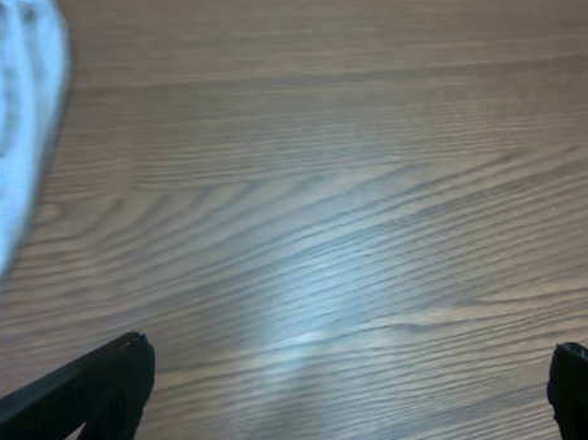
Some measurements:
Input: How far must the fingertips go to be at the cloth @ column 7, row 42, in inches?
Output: 12.5
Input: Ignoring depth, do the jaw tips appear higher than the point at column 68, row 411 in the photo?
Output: yes
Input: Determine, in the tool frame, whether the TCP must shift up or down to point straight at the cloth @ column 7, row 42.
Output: up
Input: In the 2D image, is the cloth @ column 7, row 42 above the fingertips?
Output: yes
